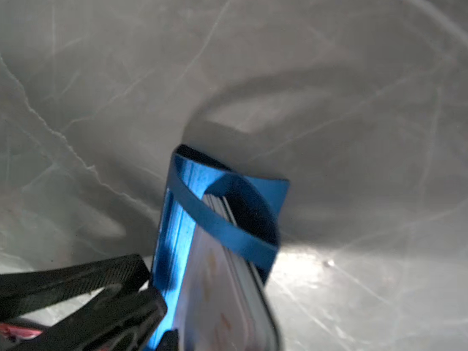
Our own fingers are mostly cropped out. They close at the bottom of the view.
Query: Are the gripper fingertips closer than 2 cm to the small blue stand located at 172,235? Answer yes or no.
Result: No.
